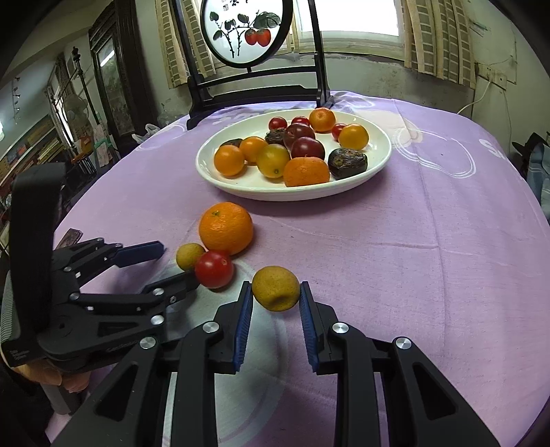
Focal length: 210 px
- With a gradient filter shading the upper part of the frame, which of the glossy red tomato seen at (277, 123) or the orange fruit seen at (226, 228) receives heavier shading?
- the glossy red tomato
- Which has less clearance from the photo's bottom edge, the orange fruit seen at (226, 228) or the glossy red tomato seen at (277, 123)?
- the orange fruit
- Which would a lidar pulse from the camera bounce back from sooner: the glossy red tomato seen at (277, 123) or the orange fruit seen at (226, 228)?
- the orange fruit
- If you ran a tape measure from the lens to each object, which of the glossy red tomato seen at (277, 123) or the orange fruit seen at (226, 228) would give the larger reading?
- the glossy red tomato
